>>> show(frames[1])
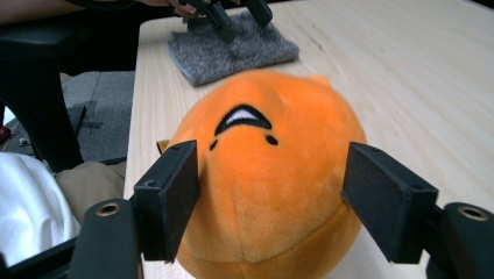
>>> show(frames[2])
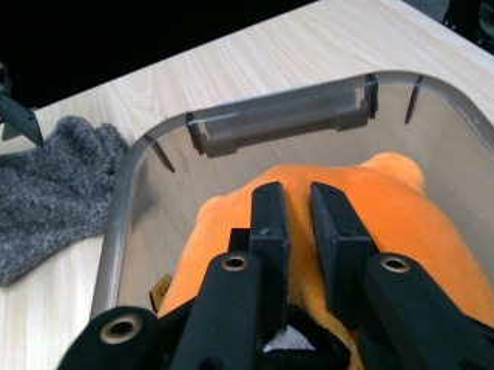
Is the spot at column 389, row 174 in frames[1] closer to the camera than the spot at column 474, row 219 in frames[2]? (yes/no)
yes

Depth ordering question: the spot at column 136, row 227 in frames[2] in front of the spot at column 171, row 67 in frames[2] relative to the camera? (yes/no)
yes

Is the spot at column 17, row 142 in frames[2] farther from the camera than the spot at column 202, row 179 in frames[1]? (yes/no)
yes

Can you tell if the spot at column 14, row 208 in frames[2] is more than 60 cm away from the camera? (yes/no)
no

